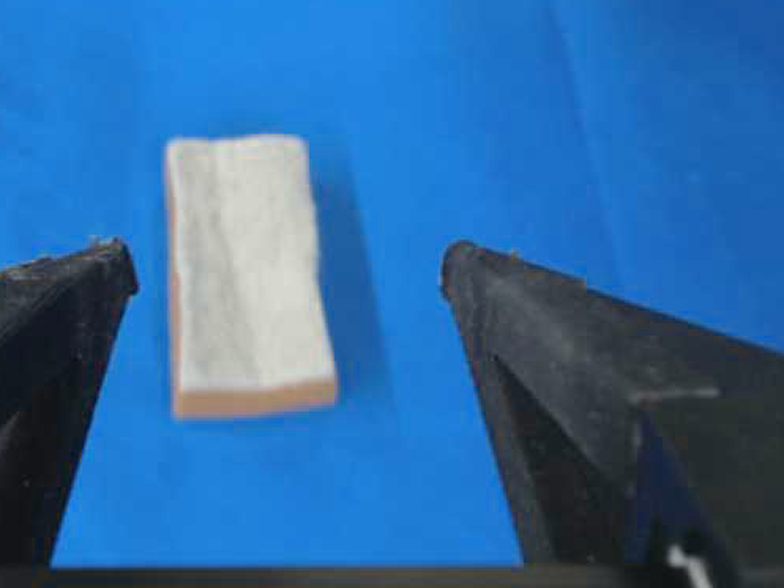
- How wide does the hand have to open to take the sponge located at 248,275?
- 55 mm.
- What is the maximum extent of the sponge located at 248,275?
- 112 mm.
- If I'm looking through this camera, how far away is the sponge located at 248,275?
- 384 mm.
